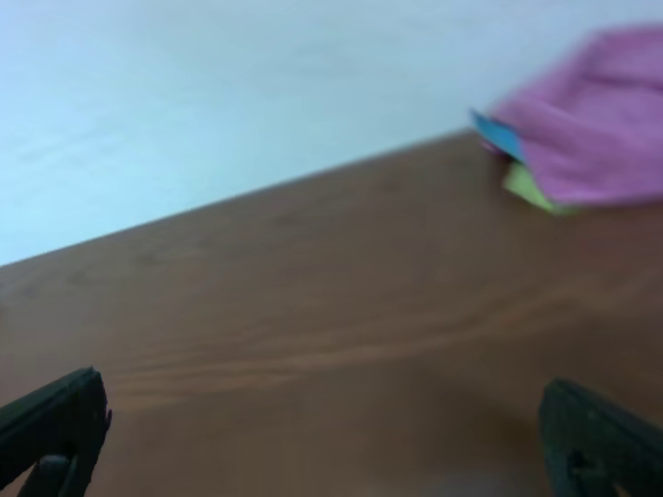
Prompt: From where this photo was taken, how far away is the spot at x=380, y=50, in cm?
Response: 57.4

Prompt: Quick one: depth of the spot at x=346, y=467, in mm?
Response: 280

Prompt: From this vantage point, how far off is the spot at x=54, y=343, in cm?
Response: 49.5

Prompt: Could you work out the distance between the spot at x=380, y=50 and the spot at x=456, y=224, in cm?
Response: 27.7

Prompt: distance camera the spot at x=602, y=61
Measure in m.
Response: 0.424

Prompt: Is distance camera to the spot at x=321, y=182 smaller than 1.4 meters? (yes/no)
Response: yes

